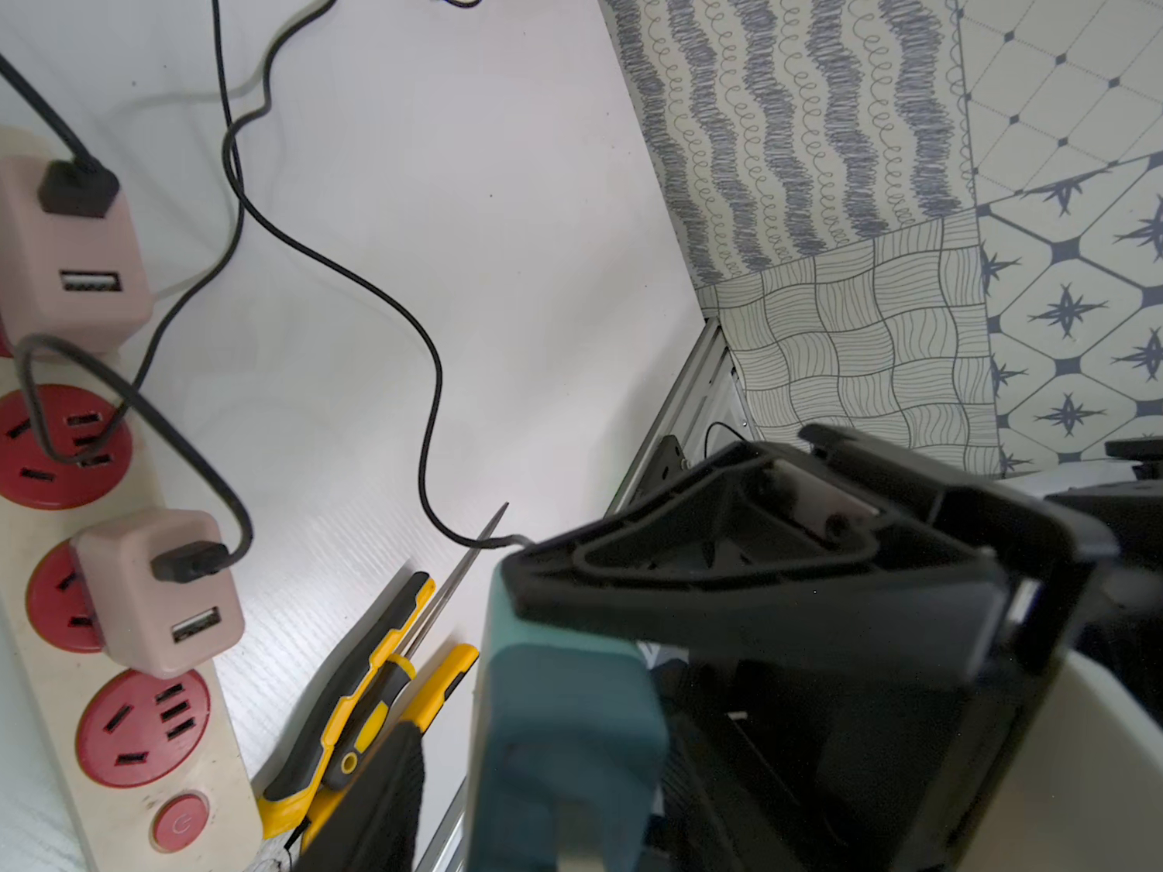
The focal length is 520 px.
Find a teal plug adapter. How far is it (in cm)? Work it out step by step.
Location: (559, 722)
Endpoints: (471, 746), (664, 763)
Span in the image = √((664 - 471)² + (763 - 746)²) = 194 px
True span ≈ 2.8 cm
Distance = focal length × true span / span in the image = 520 × 2.8 / 194 = 7.5 cm
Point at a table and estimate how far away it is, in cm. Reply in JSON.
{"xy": [535, 200], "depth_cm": 38.8}
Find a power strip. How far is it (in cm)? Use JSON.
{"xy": [9, 527], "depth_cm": 15.1}
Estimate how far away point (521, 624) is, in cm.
8.9
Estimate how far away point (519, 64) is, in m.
0.384
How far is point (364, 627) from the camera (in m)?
0.261
